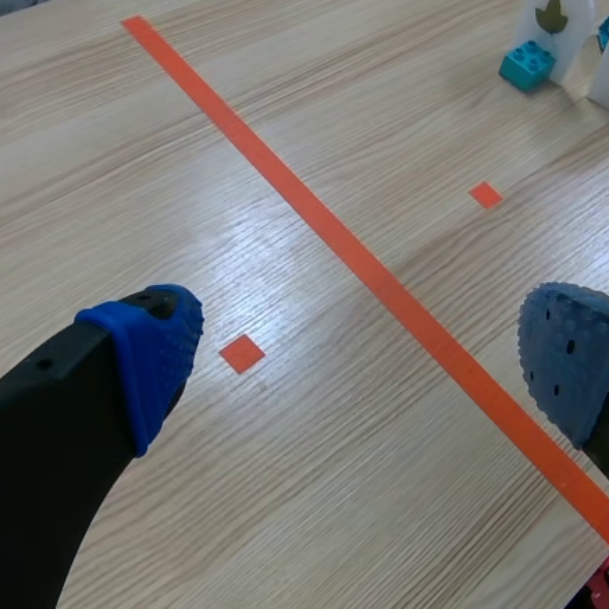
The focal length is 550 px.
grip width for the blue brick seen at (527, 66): 0.038 m
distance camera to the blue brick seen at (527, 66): 0.452 m
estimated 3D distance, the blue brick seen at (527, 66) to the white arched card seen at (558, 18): 0.045 m
